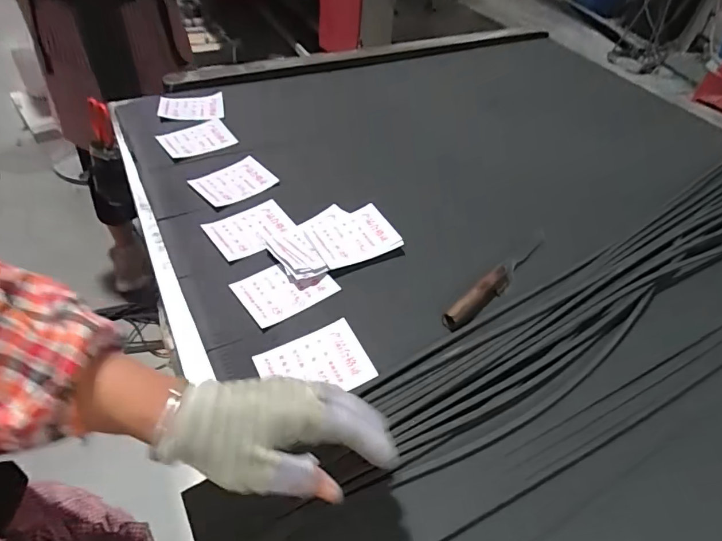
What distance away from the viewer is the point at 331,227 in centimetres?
56.7

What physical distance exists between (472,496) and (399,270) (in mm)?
263

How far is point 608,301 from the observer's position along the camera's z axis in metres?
0.525

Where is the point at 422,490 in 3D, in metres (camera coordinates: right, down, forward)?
(0.052, 0.184, 0.371)

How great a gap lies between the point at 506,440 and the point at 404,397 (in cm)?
10.1

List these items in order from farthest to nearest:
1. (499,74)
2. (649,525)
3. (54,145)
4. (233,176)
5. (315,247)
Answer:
(54,145) > (499,74) > (233,176) > (315,247) > (649,525)

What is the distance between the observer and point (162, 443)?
0.281 meters

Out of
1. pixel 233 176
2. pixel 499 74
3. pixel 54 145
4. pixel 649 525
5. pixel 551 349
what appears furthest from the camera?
pixel 54 145

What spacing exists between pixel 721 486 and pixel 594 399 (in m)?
0.120

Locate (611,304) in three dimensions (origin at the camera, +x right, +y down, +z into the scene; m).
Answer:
(0.293, 0.039, 0.519)

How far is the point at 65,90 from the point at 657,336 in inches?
49.82

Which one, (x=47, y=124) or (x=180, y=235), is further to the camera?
(x=47, y=124)

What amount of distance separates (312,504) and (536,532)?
0.602 feet

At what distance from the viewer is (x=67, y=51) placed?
0.957m

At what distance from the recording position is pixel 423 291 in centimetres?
55.6

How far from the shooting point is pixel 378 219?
1.890 ft

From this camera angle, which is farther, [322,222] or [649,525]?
[322,222]

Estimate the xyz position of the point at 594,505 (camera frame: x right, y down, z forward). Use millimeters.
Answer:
(200, 201, 380)

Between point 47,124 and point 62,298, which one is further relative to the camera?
point 47,124

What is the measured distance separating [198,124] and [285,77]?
0.604 ft

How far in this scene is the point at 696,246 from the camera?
594 mm

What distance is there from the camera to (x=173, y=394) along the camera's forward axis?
0.288 metres

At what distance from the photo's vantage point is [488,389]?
43.4cm
